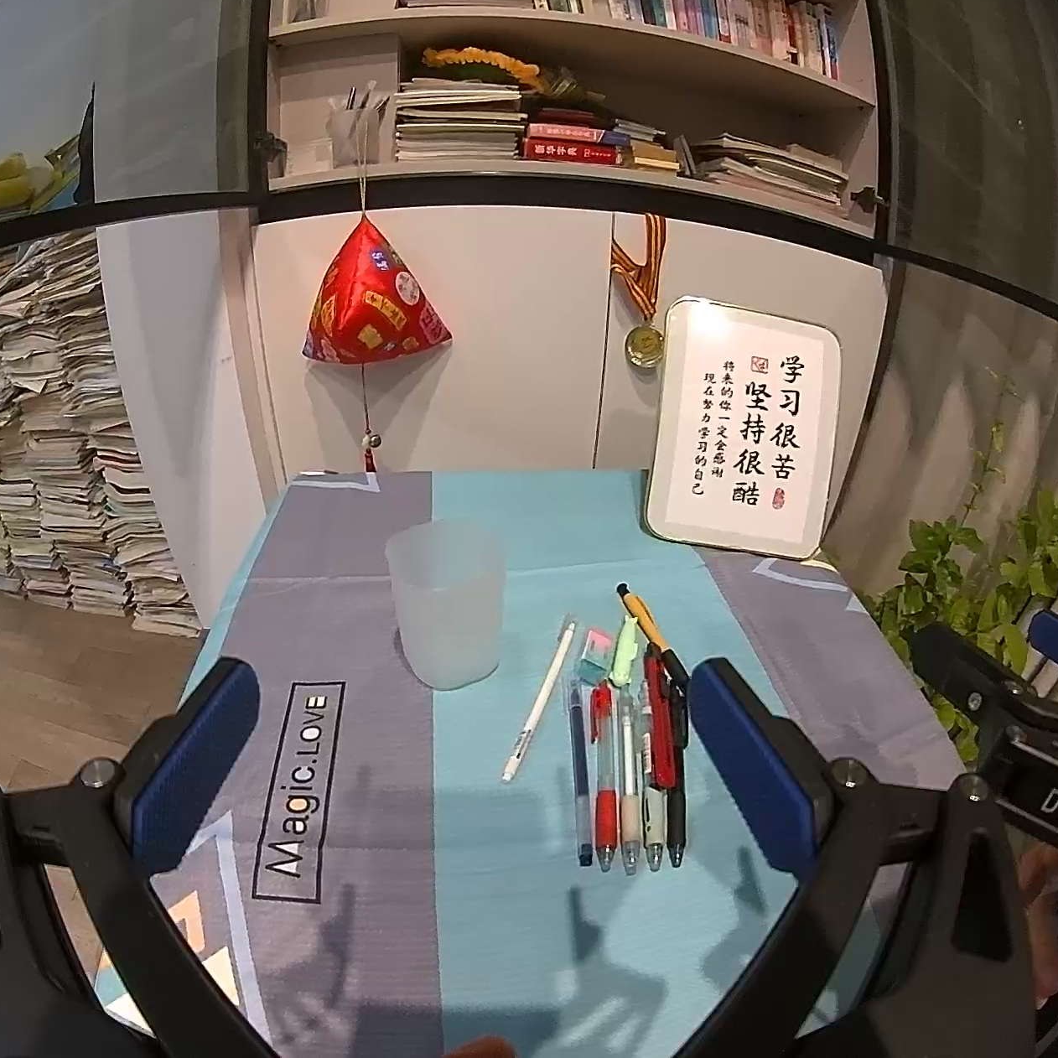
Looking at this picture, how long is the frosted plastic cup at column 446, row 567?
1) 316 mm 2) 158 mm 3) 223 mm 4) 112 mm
4
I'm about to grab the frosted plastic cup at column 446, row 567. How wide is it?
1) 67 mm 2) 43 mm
1
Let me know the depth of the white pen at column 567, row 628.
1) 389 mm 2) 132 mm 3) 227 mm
1
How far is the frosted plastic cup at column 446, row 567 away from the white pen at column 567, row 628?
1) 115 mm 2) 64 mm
1
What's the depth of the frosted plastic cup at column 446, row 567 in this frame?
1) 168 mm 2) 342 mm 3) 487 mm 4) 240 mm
2
